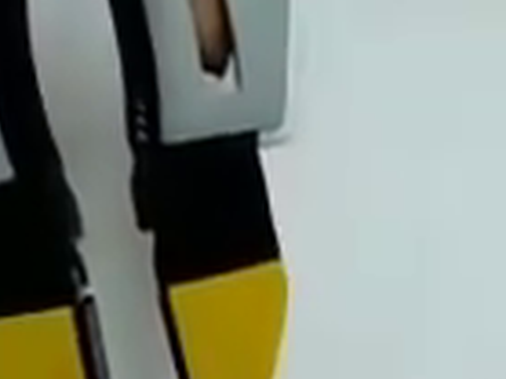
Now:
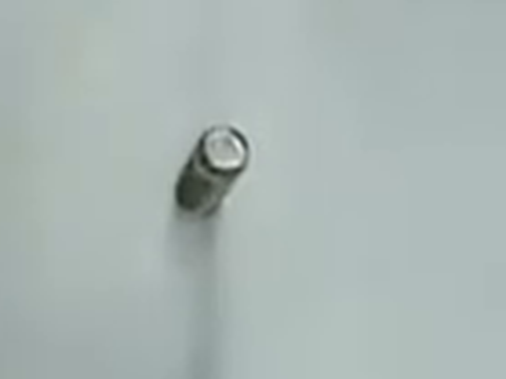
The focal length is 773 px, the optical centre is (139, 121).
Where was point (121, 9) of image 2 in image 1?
[465, 249]
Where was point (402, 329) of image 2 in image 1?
out of view
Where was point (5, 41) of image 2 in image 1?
[352, 276]
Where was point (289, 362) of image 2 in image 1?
out of view
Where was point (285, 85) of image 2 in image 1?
out of view
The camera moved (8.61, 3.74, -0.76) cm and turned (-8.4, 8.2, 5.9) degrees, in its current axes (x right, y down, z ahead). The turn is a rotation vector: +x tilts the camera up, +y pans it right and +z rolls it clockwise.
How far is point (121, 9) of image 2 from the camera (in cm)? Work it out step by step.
In image 1: (465, 249)
Lens distortion: too large to triangulate
Depth by eye ≈ 27.8 cm
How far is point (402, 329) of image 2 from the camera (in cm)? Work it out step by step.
In image 1: out of view, so can't triangulate
Depth by eye ≈ 24.8 cm
